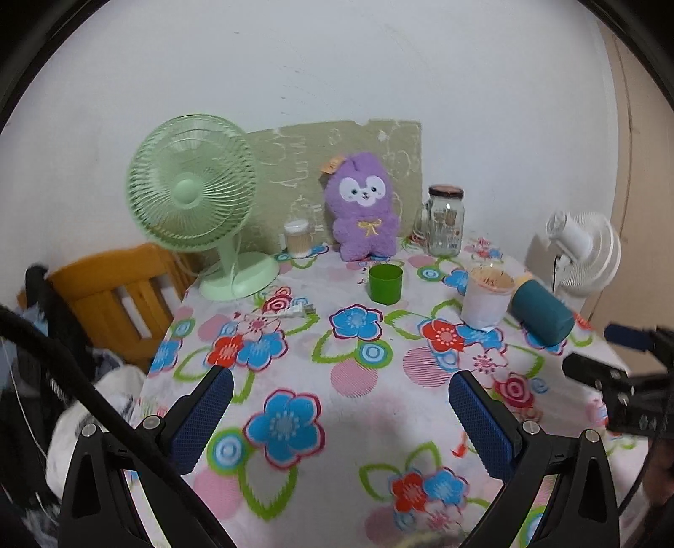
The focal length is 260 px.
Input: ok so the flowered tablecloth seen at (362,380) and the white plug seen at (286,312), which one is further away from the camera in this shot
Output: the white plug
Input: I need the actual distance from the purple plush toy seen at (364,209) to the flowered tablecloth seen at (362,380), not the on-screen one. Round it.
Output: 13 inches
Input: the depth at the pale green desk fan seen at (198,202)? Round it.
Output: 12 inches
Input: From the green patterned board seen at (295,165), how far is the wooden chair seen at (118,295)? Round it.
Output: 24 inches
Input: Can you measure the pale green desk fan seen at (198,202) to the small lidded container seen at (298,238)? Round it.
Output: 10 inches
